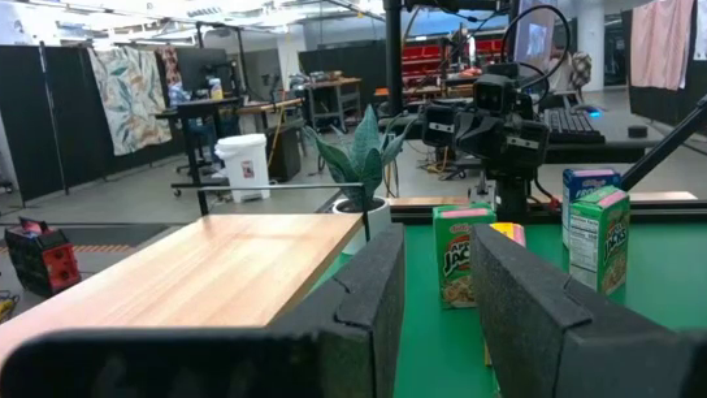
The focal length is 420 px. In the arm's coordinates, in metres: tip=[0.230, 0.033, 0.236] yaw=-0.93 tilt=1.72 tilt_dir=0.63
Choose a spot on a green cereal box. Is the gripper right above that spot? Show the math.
Green cereal box: at (455, 217)
Spot straight below the gripper: below the image
Offset right in the image ≈ 0.042 m
Offset up in the image ≈ 0.371 m
Image right, in the arm's axes = (cos(yaw), sin(yaw)) = (cos(-0.93), sin(-0.93)) = (0.598, -0.802)
Image up, in the arm's axes = (-sin(yaw), cos(yaw)) = (0.802, 0.598)
Move = offset right × image right + offset up × image up = 0.042 × (0.598, -0.802) + 0.371 × (0.802, 0.598) = (0.323, 0.188) m
Goal = tip + move = (0.230, 0.033) + (0.323, 0.188) = (0.553, 0.221) m
Distance to move = √(0.323² + 0.188²) = 0.374 m
Lined up (within 0.02 m)? 0.374 ≥ 0.02, so no
